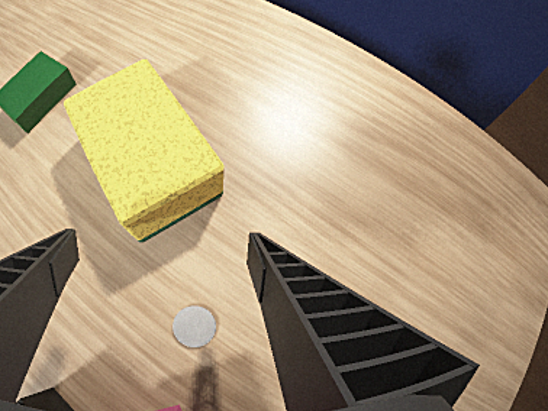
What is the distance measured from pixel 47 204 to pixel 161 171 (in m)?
0.09

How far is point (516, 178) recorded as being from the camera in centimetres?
23.5

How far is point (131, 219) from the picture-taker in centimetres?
14.1

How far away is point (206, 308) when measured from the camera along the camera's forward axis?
0.563ft

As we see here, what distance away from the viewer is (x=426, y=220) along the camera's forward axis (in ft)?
0.69

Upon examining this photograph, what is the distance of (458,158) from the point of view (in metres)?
0.23

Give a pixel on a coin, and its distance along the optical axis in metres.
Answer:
(194, 326), 0.166 metres

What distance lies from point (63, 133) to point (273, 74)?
15.5 cm

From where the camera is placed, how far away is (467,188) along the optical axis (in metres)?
0.22

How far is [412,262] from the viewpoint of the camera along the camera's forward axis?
0.20 meters

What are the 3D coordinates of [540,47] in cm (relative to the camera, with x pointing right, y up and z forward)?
(40.9, 20.1, 34.9)

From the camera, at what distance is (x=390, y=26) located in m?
0.48

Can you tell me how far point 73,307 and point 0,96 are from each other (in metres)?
0.16

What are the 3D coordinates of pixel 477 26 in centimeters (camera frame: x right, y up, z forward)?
(32.3, 24.4, 39.1)

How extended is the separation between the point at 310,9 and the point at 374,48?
5.34 inches

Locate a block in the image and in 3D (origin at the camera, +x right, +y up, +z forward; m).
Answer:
(35, 90), at (-0.159, 0.076, 0.174)

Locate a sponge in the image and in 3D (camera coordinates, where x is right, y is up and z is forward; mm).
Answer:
(145, 151), at (-62, 26, 152)
